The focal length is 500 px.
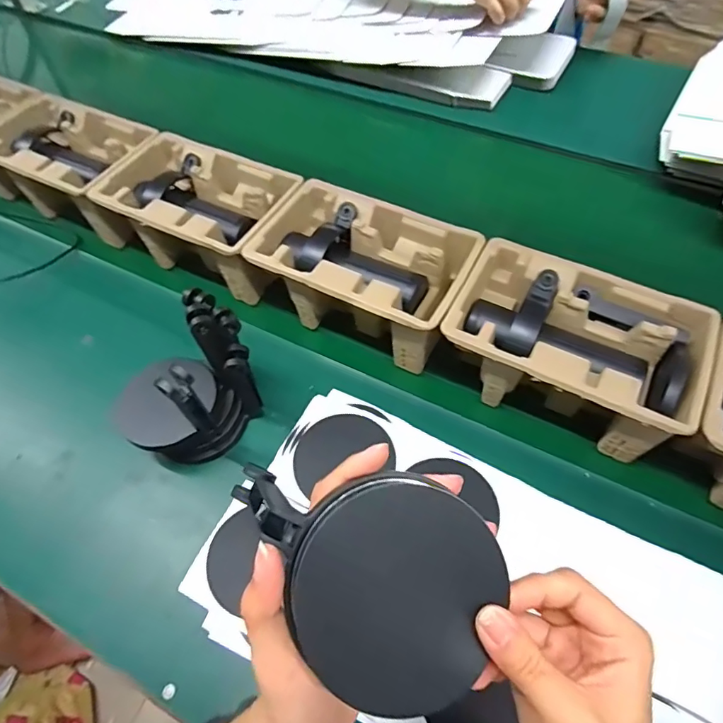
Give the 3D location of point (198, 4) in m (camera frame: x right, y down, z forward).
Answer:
(-0.339, -0.743, 1.031)

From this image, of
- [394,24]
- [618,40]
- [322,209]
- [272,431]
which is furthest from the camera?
[618,40]

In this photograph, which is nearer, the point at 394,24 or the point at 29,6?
the point at 394,24

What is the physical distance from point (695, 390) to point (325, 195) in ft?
1.393

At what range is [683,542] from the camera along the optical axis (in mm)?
459

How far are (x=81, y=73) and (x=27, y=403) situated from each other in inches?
40.57

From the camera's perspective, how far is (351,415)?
497mm

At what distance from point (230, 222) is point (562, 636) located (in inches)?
20.86

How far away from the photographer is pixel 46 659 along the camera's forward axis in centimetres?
101.9

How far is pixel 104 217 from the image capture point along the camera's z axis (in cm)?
66.1

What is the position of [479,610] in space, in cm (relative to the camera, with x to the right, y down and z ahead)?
(5.3, 11.2, 22.3)

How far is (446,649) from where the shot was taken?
0.732 ft

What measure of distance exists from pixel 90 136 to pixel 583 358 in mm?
688

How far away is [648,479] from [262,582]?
1.388 ft

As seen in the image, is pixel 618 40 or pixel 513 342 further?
pixel 618 40

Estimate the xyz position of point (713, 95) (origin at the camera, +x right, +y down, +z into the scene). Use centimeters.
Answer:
(52.1, -39.4, 73.4)

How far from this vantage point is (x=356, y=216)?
566 millimetres

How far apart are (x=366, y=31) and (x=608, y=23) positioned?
16.56 inches

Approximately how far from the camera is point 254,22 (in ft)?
3.173

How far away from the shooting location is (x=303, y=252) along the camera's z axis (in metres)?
0.531

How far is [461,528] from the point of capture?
0.233 m

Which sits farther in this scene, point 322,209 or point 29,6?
point 29,6

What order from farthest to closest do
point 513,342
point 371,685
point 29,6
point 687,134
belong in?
1. point 29,6
2. point 687,134
3. point 513,342
4. point 371,685
